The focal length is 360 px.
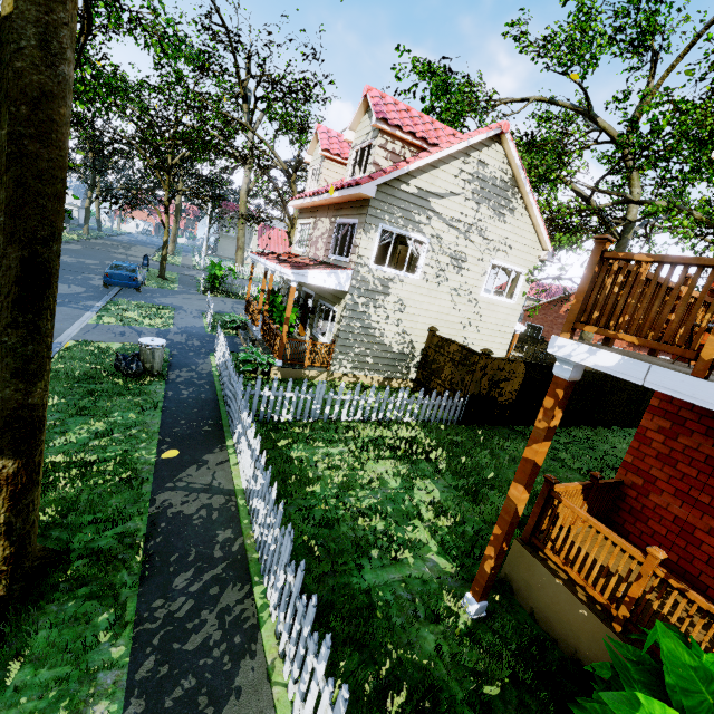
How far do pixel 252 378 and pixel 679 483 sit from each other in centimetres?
996

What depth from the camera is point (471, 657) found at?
13.7 ft

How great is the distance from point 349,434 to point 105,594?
5556 mm

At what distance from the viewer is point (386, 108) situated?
36.6 ft

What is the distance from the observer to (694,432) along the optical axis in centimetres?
512

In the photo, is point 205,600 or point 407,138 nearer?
point 205,600

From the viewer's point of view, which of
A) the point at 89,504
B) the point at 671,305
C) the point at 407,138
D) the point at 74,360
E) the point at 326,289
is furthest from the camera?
the point at 326,289

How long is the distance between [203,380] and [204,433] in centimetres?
300

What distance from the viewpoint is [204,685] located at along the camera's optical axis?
3.39 m

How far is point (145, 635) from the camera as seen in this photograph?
368cm

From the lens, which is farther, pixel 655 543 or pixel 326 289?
pixel 326 289

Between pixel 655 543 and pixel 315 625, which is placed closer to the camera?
pixel 315 625

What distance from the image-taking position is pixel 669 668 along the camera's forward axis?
6.06 ft

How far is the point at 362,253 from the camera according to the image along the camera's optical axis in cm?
1141

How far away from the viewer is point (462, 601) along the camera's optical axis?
15.9 feet

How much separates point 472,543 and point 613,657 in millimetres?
3081

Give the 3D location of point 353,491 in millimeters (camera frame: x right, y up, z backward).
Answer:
(-74, -2532, -6723)

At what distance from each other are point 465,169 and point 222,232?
2293 inches

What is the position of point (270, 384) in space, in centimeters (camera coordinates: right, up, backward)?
(-262, -83, -1084)

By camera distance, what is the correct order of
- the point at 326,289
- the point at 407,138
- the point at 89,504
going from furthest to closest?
the point at 326,289, the point at 407,138, the point at 89,504

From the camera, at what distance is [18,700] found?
9.82ft

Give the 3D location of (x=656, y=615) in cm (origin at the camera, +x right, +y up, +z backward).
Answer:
(372, -320, -443)

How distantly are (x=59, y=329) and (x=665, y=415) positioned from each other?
52.4 feet
